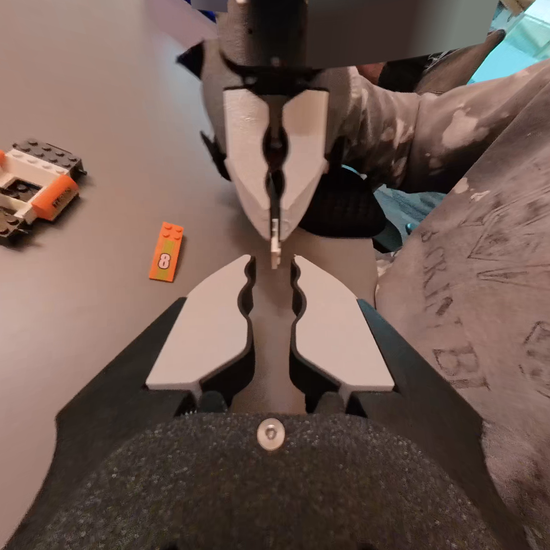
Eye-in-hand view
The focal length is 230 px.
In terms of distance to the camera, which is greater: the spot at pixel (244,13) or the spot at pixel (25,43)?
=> The spot at pixel (25,43).
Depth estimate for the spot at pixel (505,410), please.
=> About 152 mm.
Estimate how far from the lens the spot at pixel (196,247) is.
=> About 203 mm.
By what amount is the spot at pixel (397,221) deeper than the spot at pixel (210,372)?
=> About 2072 mm.
